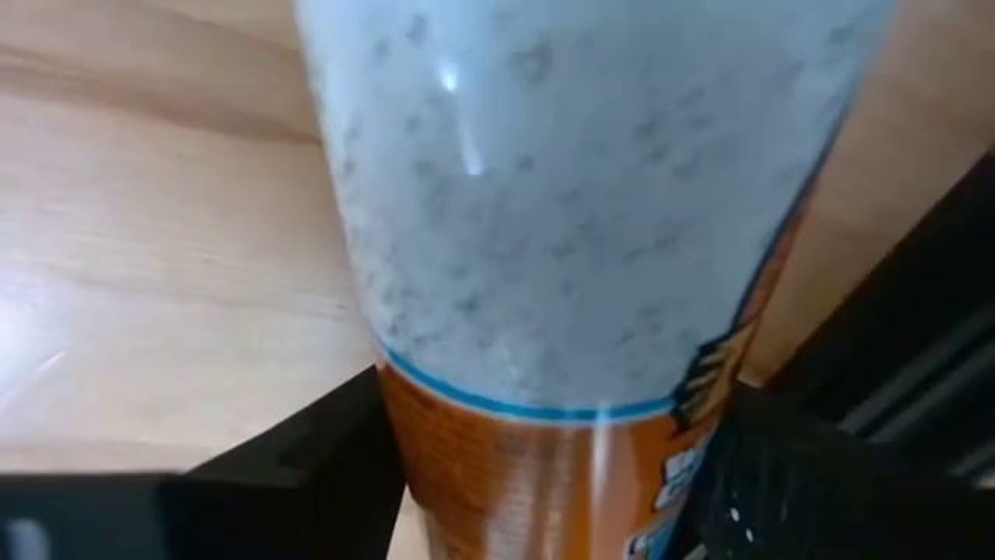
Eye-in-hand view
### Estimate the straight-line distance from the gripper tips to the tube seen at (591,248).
2.5 inches.

